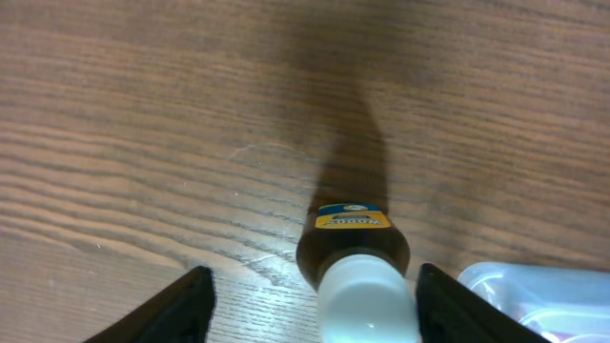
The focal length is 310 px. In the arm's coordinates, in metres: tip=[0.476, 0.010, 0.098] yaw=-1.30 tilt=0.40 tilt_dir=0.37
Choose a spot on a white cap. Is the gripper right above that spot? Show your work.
White cap: pixel (367, 313)
Spot straight below the gripper: (312, 215)
Gap right in the image ~ 0.018 m
Gap up in the image ~ -0.003 m
Image right, in the arm's axes = (cos(yaw), sin(yaw)) = (cos(-1.30), sin(-1.30)) = (0.267, -0.964)
Image up, in the arm's axes = (-sin(yaw), cos(yaw)) = (0.964, 0.267)
Move = gap right * image right + gap up * image up = 0.018 * (0.267, -0.964) + (-0.003) * (0.964, 0.267) = (0.002, -0.018) m
Target = tip + move = (0.476, 0.010) + (0.002, -0.018) = (0.478, -0.008) m
Length of the move = sqrt(0.002**2 + (-0.018)**2) = 0.018 m
Lined up (within 0.02 m)? 0.018 < 0.02, so yes
